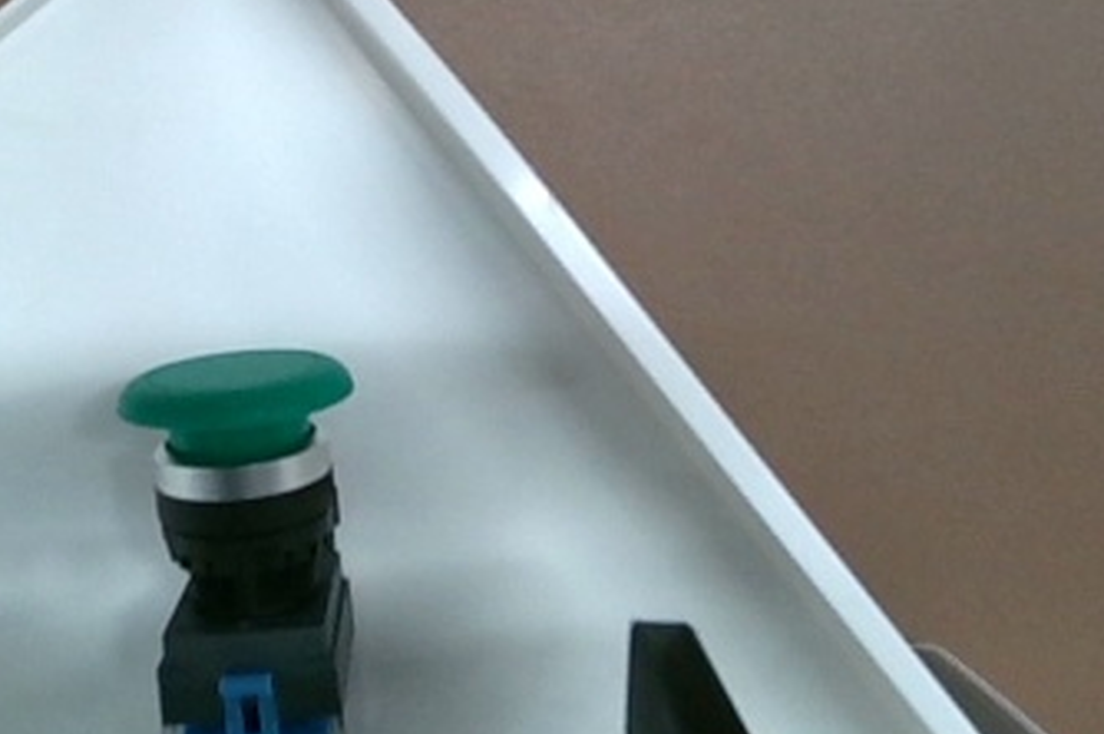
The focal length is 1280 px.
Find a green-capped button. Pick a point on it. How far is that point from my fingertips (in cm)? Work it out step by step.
Where the fingertips would meet: pixel (287, 662), depth ≈ 16.4 cm
Green-capped button: pixel (236, 408), depth ≈ 21.1 cm
Forward = object depth − fingertip depth = 21.1 − 16.4 = 4.7 cm
Right of the fingertips ≈ -1.1 cm
Down from the fingertips ≈ -2.5 cm
Straight-line distance = √(forward² + right² + down²) = √(4.7² + (-1.1)² + (-2.5)²) = 5.4 cm
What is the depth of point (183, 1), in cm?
25.5
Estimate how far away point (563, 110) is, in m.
0.308
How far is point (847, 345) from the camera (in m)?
0.307
